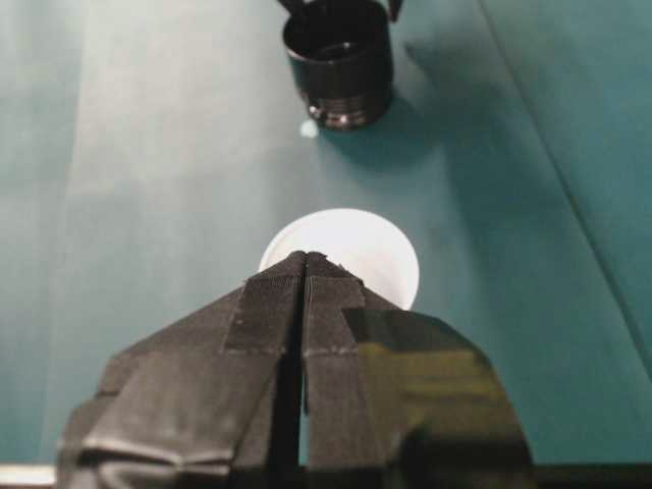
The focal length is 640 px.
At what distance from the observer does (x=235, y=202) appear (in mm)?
442

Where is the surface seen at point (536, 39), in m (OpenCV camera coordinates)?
(0.149, -0.179, 0.479)

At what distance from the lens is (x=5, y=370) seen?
397 millimetres

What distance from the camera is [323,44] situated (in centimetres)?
47.2

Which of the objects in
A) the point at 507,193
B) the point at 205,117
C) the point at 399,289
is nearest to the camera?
the point at 399,289

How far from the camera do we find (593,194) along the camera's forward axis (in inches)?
15.57

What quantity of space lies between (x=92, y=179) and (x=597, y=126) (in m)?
0.364

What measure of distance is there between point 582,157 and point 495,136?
5.9cm

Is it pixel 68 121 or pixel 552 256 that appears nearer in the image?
pixel 552 256

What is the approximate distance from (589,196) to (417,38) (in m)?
0.199

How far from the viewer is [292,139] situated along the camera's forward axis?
46.5 centimetres

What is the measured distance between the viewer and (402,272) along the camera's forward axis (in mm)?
320

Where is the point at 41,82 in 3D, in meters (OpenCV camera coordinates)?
(-0.263, -0.171, 0.558)

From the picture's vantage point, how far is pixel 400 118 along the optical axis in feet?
1.502

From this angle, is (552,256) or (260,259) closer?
(552,256)

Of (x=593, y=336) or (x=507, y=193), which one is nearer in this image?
(x=593, y=336)

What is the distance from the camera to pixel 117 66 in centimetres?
55.1

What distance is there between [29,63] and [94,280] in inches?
10.87

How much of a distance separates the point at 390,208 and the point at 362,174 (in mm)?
36

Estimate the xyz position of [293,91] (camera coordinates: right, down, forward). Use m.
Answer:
(-0.035, -0.142, 0.494)

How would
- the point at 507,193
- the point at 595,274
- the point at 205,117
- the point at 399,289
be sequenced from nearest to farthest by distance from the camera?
the point at 399,289 < the point at 595,274 < the point at 507,193 < the point at 205,117

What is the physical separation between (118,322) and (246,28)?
0.291 meters

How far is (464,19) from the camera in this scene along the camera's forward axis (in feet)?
1.658
